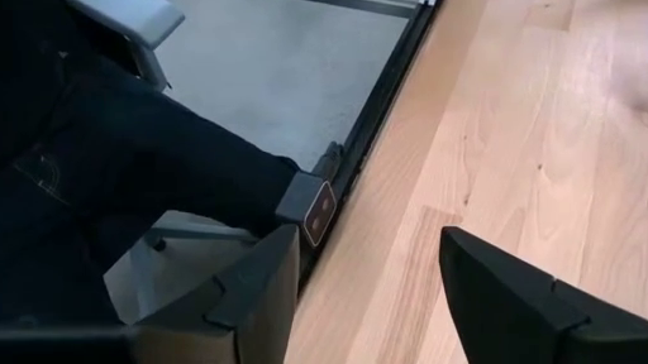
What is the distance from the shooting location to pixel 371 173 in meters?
0.375

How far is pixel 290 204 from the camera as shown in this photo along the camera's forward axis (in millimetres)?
308

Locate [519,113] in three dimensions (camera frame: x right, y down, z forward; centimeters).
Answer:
(18.7, -6.6, 38.7)

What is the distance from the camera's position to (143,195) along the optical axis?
0.638m

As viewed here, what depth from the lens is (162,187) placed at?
0.632 meters

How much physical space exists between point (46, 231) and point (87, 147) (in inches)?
5.30

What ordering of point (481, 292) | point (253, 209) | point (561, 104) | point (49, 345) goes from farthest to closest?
1. point (253, 209)
2. point (561, 104)
3. point (481, 292)
4. point (49, 345)

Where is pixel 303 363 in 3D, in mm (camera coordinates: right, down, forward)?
(-15, 132, 300)

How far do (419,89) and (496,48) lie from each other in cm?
10.0

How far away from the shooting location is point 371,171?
377mm

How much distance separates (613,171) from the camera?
342mm

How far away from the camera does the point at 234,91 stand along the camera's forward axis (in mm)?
1601

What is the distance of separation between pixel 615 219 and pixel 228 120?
136.2cm

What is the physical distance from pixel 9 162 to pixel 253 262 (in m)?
0.696

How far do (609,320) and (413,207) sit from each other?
0.293 m

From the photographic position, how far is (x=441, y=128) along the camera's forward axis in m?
0.390

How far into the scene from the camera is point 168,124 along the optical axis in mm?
649

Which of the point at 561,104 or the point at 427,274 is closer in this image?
the point at 427,274

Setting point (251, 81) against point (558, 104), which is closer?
point (558, 104)

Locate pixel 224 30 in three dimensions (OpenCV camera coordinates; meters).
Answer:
(-0.435, -0.665, 1.811)

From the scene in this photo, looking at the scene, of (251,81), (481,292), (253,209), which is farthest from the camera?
(251,81)

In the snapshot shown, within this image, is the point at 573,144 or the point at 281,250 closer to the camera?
the point at 281,250

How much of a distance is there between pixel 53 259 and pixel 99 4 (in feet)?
1.531
